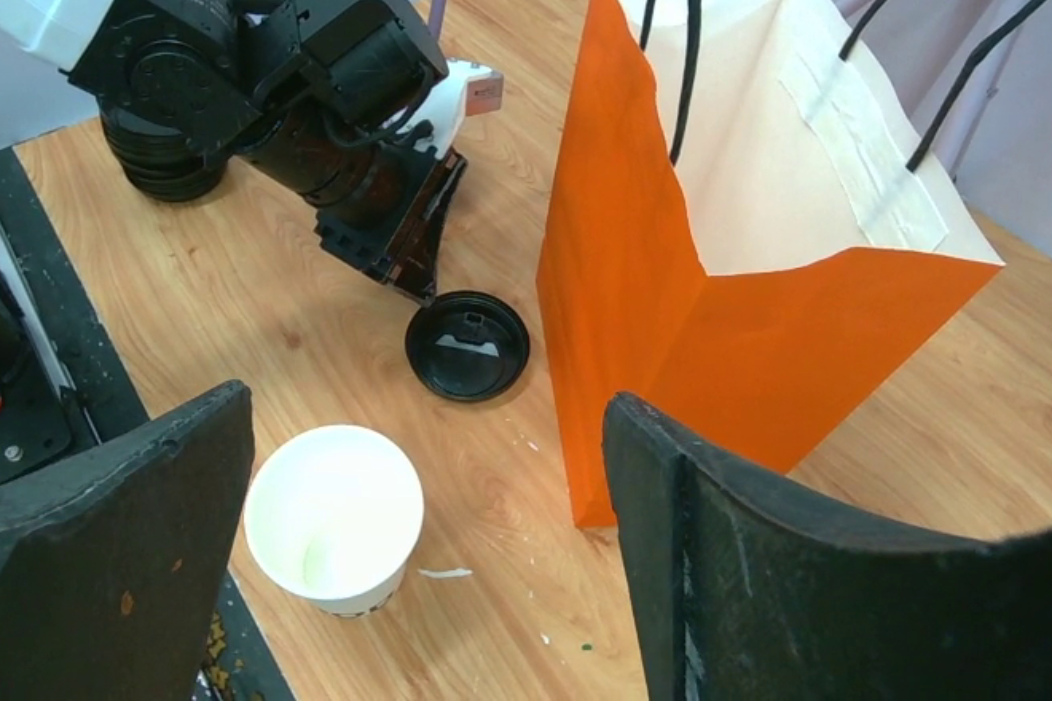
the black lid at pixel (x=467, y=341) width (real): 8.8 centimetres
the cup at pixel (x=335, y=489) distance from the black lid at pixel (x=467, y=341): 16.4 centimetres
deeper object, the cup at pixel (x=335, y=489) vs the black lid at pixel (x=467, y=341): the black lid
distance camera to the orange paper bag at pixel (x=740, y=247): 43.3 centimetres
